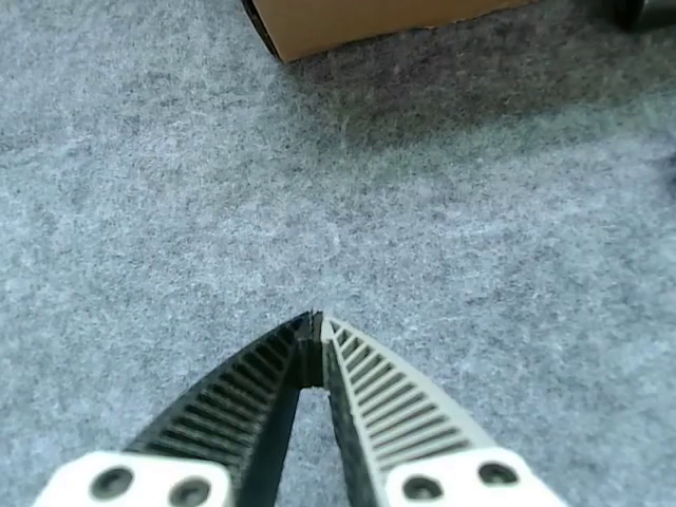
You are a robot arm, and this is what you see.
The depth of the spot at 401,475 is 7 centimetres.
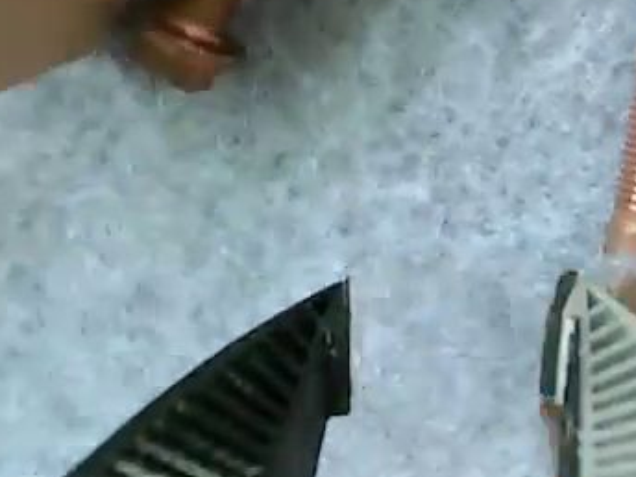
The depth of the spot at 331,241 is 15 centimetres.
